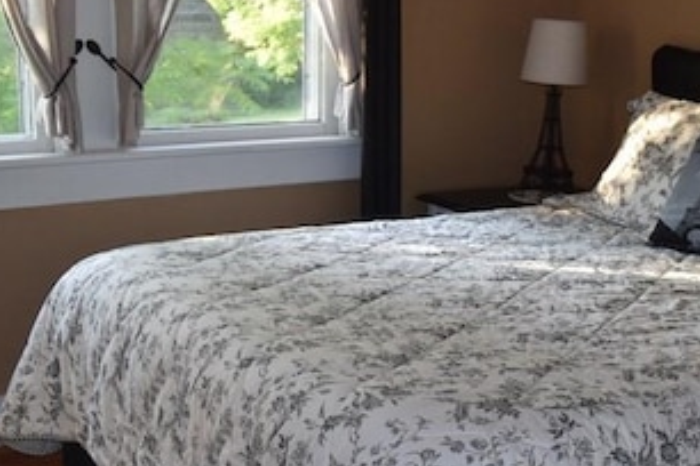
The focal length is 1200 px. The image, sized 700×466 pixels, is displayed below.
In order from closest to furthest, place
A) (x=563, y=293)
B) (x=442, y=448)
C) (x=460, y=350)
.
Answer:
(x=442, y=448), (x=460, y=350), (x=563, y=293)

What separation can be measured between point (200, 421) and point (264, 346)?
0.19m

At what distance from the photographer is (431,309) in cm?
263

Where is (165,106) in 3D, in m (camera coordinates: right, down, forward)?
(-0.59, -0.41, 3.99)

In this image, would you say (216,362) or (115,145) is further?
(115,145)

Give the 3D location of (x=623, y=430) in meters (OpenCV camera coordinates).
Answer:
(0.47, 0.34, 2.01)

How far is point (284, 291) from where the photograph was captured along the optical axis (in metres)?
2.73

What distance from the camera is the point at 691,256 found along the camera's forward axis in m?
3.11

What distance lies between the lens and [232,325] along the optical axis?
2.47 m

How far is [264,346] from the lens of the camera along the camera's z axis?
2.34 m

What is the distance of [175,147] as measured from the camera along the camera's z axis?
3.94 m

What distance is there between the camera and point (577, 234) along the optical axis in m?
3.40

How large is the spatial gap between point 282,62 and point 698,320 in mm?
2054

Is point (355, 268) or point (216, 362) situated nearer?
point (216, 362)

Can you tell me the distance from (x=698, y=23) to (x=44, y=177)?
2.21m

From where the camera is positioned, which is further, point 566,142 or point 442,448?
point 566,142

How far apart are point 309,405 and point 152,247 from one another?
1118 mm

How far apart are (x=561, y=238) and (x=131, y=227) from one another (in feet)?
4.65

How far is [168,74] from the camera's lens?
3967mm

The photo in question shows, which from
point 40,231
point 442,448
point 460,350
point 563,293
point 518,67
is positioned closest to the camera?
point 442,448

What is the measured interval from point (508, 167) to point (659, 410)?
2.66 metres

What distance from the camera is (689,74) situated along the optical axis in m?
3.99

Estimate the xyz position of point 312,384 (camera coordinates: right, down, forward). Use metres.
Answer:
(-0.07, 0.27, 2.15)
